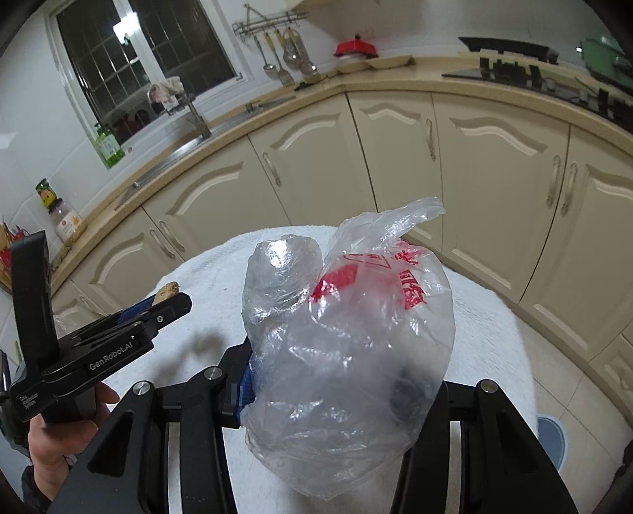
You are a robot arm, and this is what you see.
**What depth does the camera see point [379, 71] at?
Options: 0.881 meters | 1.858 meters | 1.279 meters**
0.881 meters

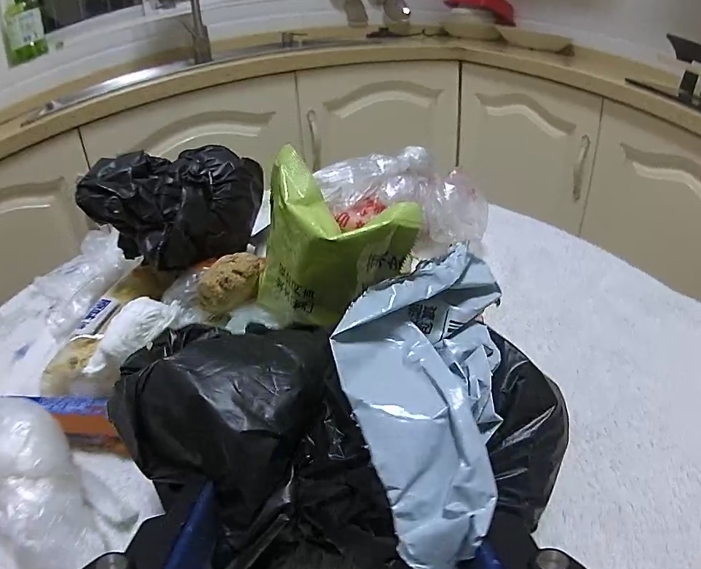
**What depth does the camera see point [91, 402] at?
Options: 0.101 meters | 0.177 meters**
0.177 meters

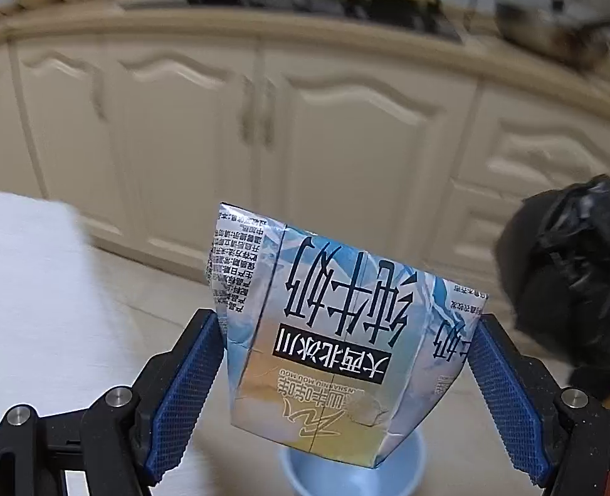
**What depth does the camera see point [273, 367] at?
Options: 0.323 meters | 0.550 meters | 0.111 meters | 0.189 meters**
0.111 meters

